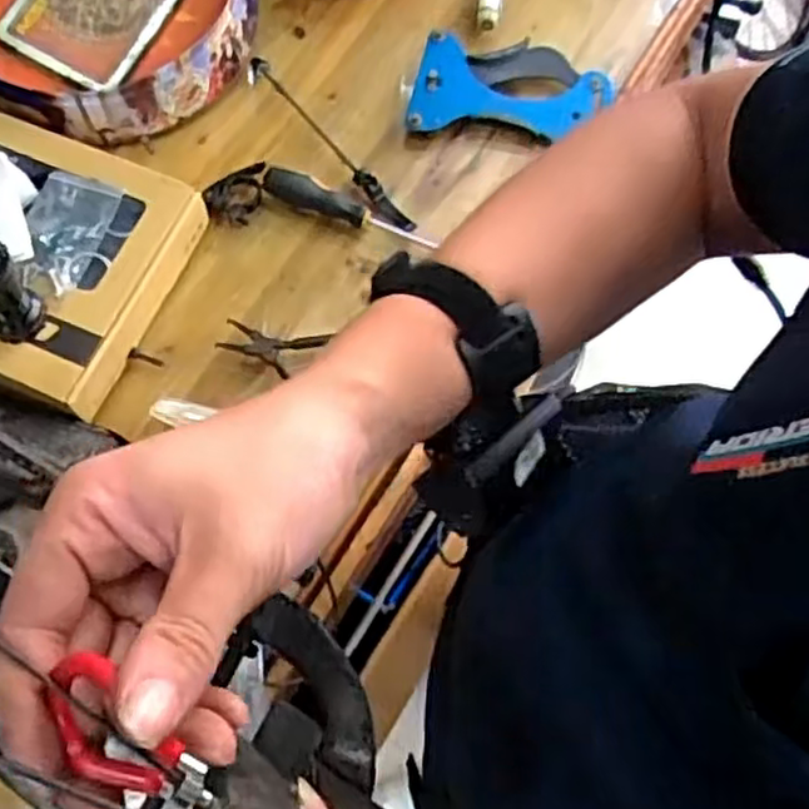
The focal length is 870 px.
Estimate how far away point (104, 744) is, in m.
0.23
